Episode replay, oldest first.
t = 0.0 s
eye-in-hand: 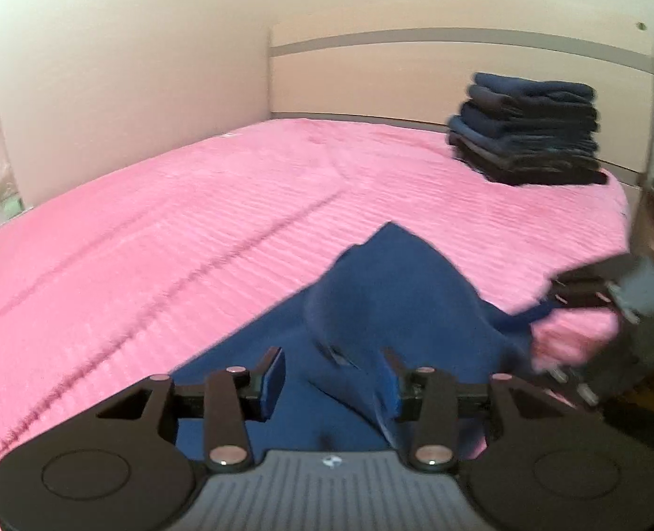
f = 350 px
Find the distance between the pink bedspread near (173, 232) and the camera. 20.7 inches
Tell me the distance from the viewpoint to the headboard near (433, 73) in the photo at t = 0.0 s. 37.7 inches
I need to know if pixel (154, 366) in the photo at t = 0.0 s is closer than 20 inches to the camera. Yes
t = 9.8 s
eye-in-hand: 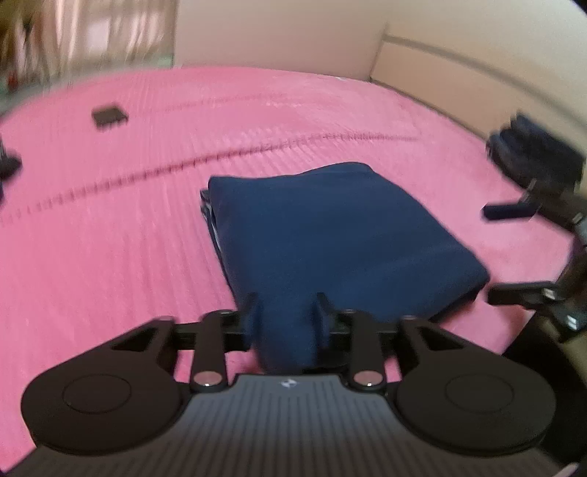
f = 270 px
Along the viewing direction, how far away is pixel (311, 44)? 47.5 inches
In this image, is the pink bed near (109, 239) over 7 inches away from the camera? Yes
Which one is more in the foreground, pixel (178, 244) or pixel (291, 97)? Pixel (178, 244)
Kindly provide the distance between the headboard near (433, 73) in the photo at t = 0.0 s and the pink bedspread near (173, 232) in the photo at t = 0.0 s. 36.4 inches
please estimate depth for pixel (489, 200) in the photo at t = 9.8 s 17.6 inches
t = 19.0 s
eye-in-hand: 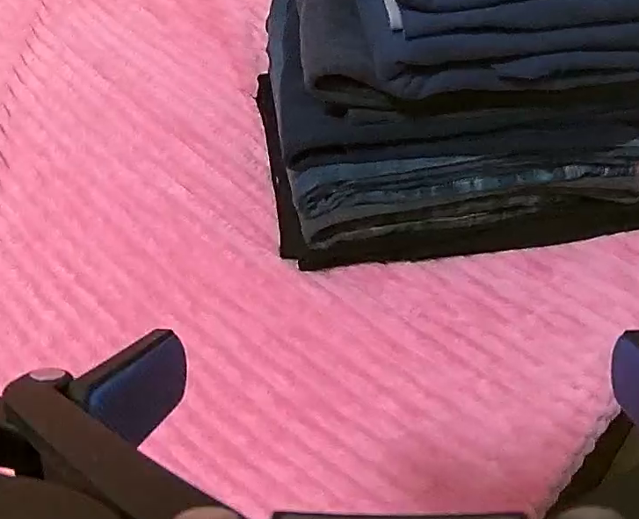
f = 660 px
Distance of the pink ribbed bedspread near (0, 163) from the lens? 24.2 inches
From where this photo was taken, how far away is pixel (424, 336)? 20.2 inches
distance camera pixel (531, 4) 14.7 inches
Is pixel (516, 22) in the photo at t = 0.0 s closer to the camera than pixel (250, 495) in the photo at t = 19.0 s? No
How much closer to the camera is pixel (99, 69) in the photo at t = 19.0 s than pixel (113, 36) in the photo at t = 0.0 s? 7.1 inches
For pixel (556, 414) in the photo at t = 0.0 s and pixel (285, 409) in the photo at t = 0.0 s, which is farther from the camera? Pixel (285, 409) in the photo at t = 0.0 s
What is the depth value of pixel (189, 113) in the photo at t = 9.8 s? 20.4 inches
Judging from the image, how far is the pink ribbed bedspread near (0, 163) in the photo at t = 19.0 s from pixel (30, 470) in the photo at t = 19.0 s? 24.4 inches
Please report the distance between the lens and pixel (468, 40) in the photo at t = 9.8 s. 33.0 inches
